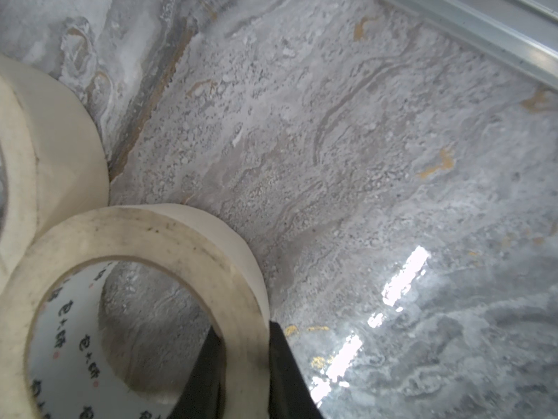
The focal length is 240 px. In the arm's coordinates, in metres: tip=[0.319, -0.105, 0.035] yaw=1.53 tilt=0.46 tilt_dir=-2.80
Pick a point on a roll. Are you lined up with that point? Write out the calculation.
Roll: at (54, 378)
Going straight down, the gripper lands at: (248, 337)
Offset right in the picture ≈ -0.080 m
Offset up in the picture ≈ -0.018 m
Picture right, in the arm's axes = (cos(yaw), sin(yaw)) = (cos(1.53), sin(1.53)) = (0.041, 0.999)
Picture up, in the arm's axes = (-sin(yaw), cos(yaw)) = (-0.999, 0.041)
Move = offset right × picture right + offset up × picture up = -0.080 × (0.041, 0.999) + (-0.018) × (-0.999, 0.041) = (0.015, -0.081) m
Goal = tip + move = (0.319, -0.105) + (0.015, -0.081) = (0.334, -0.186) m
Length of the move = √(0.015² + (-0.081)²) = 0.082 m
Lined up (within 0.02 m)? 0.082 ≥ 0.02, so no
